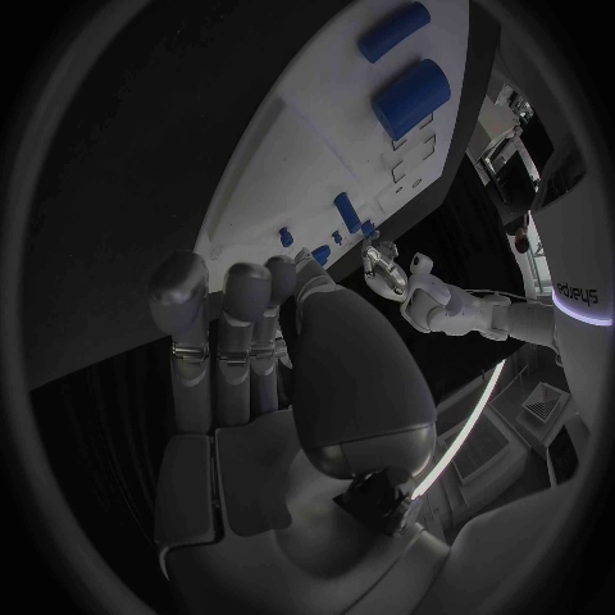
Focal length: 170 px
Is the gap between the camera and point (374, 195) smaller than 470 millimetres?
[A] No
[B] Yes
[B]
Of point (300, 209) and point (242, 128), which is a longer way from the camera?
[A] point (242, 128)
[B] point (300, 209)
[B]
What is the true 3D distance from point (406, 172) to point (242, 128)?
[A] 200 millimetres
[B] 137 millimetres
[A]
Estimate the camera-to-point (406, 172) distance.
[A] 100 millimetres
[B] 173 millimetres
[B]
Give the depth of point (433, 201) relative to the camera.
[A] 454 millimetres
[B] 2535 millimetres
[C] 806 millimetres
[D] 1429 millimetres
[A]
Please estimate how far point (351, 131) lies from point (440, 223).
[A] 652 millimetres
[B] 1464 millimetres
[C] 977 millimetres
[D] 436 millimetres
[B]
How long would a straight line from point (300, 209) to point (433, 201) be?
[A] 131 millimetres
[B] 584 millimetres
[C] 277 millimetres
[B]
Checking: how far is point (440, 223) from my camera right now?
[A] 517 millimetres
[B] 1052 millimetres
[B]
